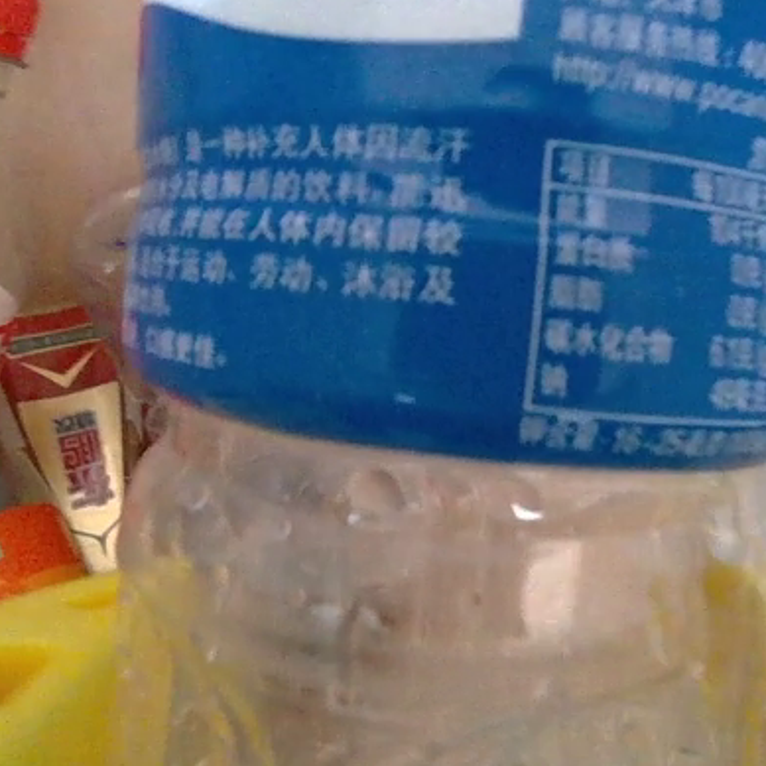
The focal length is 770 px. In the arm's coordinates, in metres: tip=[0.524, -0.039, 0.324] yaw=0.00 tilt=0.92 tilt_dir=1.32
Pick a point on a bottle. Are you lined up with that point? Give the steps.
Bottle: pixel (503, 123)
Going straight down, the gripper lands at: (442, 588)
Offset right in the picture ≈ -0.012 m (measured in the arm's xy plane; from this camera angle, the point appears right of the landing spot)
Offset up in the picture ≈ 0.028 m
Picture right, in the arm's axes = (cos(yaw), sin(yaw)) = (cos(0.00), sin(0.00)) = (1.000, 0.000)
Picture up, in the arm's axes = (-sin(yaw), cos(yaw)) = (0.000, 1.000)
Move = offset right * picture right + offset up * picture up = -0.012 * (1.000, 0.000) + 0.028 * (0.000, 1.000) = (-0.012, 0.028) m
Goal = tip + move = (0.524, -0.039) + (-0.012, 0.028) = (0.512, -0.011) m
Length of the move = sqrt((-0.012)^2 + 0.028^2) = 0.030 m
Lined up (within 0.02 m)? 0.030 >= 0.02, so no
